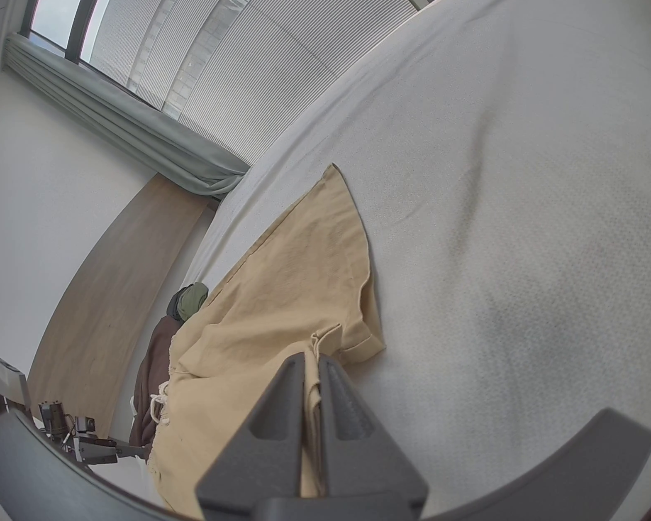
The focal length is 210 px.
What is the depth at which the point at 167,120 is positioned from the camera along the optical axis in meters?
0.864

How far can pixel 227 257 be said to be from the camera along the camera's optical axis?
475mm

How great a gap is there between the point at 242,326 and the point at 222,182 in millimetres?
1227

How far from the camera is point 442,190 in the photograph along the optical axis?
0.132m

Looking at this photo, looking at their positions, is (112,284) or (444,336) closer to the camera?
(444,336)

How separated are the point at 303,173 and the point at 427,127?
0.230 m

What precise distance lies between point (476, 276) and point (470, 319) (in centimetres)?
2.2

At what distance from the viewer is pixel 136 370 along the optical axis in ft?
2.118

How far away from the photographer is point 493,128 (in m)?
0.115

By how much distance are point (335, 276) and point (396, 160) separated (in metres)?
0.121

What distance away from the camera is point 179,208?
1.073m

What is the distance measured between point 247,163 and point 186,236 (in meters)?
0.583

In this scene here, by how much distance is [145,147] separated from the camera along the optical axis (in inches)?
35.00

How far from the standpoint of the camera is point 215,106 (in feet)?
3.054

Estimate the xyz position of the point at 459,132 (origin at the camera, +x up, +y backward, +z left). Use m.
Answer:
(0.099, -0.139, -0.109)

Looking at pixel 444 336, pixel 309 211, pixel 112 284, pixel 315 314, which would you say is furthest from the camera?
pixel 112 284

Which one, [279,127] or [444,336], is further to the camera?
[279,127]

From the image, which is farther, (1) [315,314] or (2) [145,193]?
(2) [145,193]

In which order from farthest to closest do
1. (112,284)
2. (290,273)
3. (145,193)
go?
(145,193) > (112,284) > (290,273)

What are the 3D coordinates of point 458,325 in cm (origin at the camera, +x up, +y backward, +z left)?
(-3.2, -9.3, -6.4)

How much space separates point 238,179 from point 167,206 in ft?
1.491

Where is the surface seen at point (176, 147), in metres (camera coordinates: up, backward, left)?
(0.632, -0.958, 0.842)

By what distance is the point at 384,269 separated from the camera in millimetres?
142
